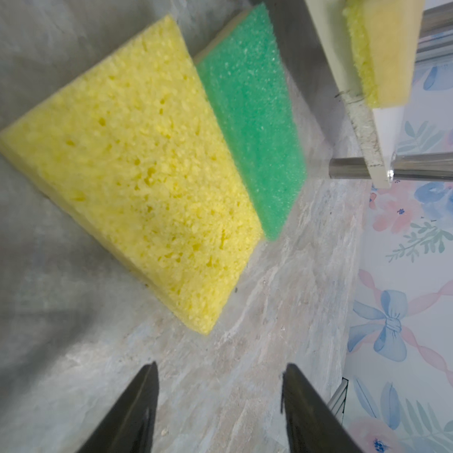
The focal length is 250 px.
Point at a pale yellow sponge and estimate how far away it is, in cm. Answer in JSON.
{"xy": [119, 147], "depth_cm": 9.0}
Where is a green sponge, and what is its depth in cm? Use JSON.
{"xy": [239, 70], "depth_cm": 13.1}
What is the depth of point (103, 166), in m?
0.087
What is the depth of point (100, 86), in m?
0.082
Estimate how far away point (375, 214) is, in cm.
61.5
